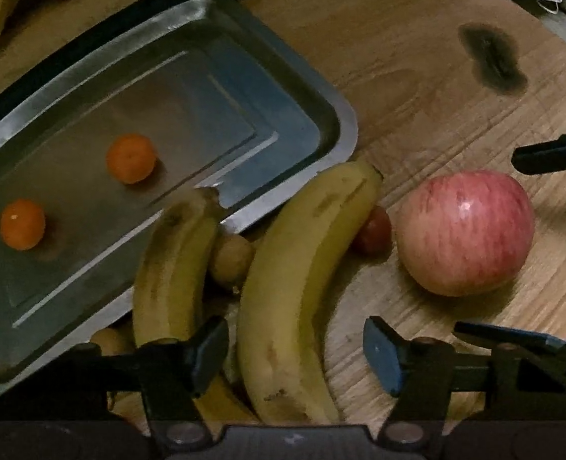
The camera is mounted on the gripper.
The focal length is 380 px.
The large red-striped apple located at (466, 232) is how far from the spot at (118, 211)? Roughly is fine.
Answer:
19 cm.
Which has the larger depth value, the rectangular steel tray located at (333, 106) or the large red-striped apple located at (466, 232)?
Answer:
The rectangular steel tray.
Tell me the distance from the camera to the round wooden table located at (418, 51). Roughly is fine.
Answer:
25 cm.
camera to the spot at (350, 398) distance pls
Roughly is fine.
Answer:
17 cm.
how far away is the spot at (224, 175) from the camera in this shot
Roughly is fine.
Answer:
22 cm.
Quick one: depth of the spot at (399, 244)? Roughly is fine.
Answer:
16 cm.
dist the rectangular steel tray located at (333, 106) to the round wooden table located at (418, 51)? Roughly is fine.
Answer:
10 cm.
